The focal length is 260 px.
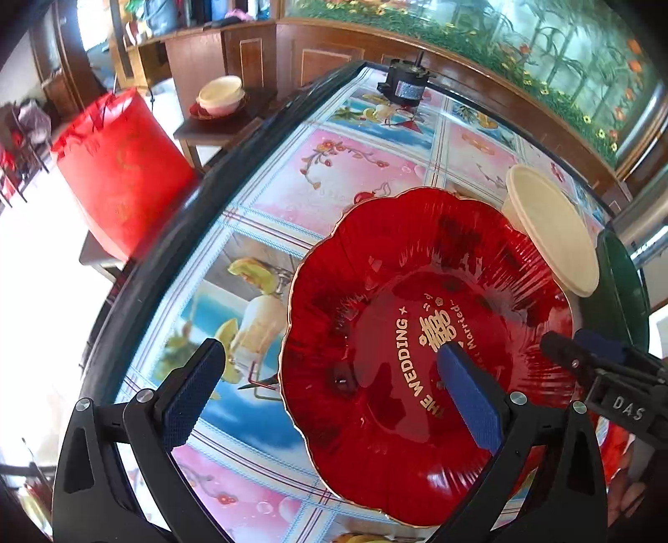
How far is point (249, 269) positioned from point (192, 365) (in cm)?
9.3

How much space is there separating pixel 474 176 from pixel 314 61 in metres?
1.051

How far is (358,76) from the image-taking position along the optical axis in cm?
32.7

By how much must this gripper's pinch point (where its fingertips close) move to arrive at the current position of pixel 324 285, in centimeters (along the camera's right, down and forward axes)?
(-0.3, -2.9, 0.5)

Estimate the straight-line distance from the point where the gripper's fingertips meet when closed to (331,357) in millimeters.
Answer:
21

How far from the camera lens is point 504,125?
32.4cm

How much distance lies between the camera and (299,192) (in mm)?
201

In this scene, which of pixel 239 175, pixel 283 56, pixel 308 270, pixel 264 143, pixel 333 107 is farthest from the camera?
pixel 283 56

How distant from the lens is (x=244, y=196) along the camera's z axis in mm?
195

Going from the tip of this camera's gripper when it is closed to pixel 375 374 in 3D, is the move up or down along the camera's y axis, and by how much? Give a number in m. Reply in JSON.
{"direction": "down", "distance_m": 0.027}

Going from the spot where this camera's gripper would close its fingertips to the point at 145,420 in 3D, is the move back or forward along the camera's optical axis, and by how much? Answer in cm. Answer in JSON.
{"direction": "back", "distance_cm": 7.9}

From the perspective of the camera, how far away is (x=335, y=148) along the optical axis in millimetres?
231

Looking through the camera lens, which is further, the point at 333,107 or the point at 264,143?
the point at 333,107

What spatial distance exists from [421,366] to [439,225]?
93mm

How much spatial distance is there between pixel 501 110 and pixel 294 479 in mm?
1246

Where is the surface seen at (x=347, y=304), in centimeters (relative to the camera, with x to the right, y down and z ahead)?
(1.0, 1.9, 15.3)

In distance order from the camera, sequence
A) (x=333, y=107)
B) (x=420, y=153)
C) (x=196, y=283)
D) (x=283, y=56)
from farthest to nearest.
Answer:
(x=283, y=56) → (x=333, y=107) → (x=420, y=153) → (x=196, y=283)

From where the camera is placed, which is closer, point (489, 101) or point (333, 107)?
point (333, 107)

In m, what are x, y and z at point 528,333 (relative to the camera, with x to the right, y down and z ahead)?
(0.149, 0.046, 0.148)

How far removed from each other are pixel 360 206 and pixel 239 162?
137 millimetres

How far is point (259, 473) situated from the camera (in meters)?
0.113

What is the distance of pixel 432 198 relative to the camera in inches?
6.02

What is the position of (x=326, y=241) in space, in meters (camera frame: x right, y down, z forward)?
(-0.002, -0.016, 0.129)

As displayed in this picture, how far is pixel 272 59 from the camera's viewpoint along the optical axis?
871mm

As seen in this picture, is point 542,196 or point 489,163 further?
point 489,163

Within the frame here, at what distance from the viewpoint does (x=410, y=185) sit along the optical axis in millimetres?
219

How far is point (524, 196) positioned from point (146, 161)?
52.5 cm
